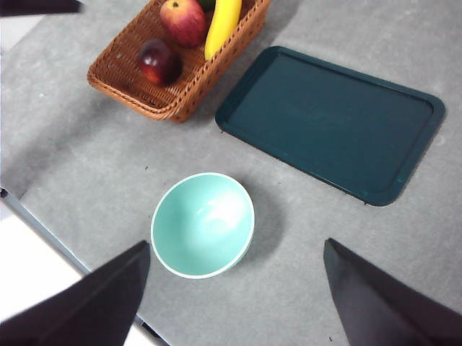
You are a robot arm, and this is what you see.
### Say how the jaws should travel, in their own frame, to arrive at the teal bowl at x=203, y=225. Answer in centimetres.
4.3 cm to the left, 14.0 cm down, 25.3 cm forward

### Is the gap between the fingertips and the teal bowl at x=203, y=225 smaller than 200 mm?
no

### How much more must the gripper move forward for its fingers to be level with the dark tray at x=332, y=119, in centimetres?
32.2 cm

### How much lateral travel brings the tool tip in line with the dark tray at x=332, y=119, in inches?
5.0 in to the right

